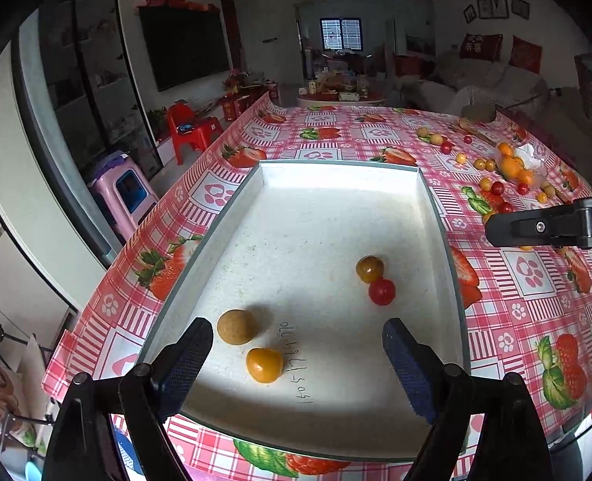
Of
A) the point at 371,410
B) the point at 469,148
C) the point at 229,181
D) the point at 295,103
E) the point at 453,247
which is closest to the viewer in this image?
the point at 371,410

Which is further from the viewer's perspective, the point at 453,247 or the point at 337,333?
the point at 453,247

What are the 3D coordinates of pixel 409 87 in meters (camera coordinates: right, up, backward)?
(1.419, 1.959, -2.351)

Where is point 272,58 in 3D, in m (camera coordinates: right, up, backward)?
(-0.457, 3.600, -3.725)

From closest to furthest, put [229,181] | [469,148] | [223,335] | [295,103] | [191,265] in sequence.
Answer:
[223,335] < [191,265] < [229,181] < [469,148] < [295,103]

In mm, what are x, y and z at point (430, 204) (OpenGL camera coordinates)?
(136, 38, -215)

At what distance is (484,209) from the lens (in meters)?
0.251

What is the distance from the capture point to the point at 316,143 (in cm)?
43.2

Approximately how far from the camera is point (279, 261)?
21.8 cm

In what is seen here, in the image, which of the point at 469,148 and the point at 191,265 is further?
the point at 469,148

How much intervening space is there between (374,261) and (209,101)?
3.328 meters

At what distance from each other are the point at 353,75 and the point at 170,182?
1778 millimetres

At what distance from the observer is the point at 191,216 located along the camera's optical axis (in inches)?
10.53

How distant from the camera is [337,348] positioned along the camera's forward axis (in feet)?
0.503

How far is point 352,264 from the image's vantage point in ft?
0.678

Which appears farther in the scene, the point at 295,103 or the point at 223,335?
the point at 295,103

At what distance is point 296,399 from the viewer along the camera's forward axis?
129 millimetres

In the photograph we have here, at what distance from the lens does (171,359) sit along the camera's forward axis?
0.235ft

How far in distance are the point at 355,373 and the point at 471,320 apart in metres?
0.111

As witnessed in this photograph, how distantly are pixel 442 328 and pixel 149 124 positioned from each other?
2.286 m

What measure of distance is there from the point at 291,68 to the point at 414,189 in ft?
16.631

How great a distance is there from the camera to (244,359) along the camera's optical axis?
153mm

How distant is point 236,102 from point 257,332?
3.206 meters
